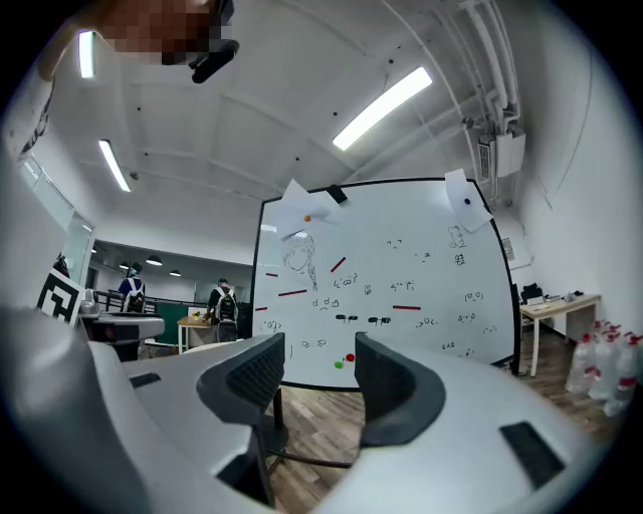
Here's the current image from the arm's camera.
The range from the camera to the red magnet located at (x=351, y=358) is 1.6 feet.
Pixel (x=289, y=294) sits 2.0 feet from the camera.
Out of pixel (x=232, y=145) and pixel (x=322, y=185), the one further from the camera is pixel (x=322, y=185).
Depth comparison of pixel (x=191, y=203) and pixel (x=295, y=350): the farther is pixel (x=191, y=203).
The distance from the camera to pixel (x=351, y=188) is 2.3 feet.
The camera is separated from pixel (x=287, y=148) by 7.4 feet.
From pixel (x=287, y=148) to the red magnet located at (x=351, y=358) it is 9.7 feet.
